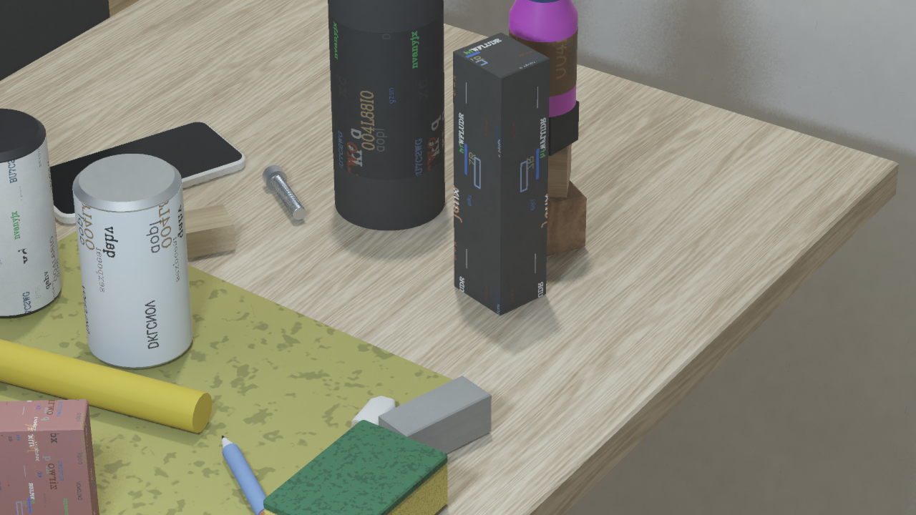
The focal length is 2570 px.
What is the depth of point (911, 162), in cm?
192.2
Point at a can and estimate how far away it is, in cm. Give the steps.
Location: (133, 260)
Endpoints: (124, 154), (144, 369)
Size in the image = sqrt((144 - 124)**2 + (369 - 154)**2) = 216 px
Actual size ~ 13.4 cm
Distance from the camera = focal length * actual size / size in the image = 2570 * 13.4 / 216 = 159.4 cm
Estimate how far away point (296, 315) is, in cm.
165.2
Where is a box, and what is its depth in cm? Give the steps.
Location: (500, 172)
Endpoints: (501, 32), (501, 315)
Size in the image = 315 - 32 = 283 px
Actual size ~ 18.3 cm
Distance from the camera = focal length * actual size / size in the image = 2570 * 18.3 / 283 = 166.2 cm
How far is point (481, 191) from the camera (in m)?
1.616
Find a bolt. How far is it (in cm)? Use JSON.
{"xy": [283, 191], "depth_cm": 176.1}
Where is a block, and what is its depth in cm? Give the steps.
Location: (443, 415)
Endpoints: (426, 392), (454, 449)
Size in the image = sqrt((454 - 426)**2 + (449 - 392)**2) = 64 px
Actual size ~ 3.7 cm
Distance from the camera = focal length * actual size / size in the image = 2570 * 3.7 / 64 = 148.6 cm
